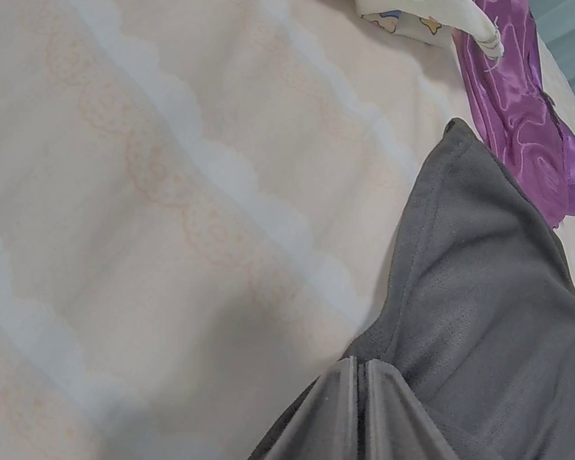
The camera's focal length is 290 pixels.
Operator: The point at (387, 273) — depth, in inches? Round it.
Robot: Roughly 5in from the viewpoint.
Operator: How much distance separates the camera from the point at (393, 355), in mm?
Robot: Roughly 104mm.
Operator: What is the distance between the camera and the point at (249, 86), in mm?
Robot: 114mm or so.
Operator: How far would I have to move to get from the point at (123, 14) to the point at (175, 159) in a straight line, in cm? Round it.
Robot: My estimate is 7cm.
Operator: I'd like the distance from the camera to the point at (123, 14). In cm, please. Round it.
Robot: I'd say 10cm.
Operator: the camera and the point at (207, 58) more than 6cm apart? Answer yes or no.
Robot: yes
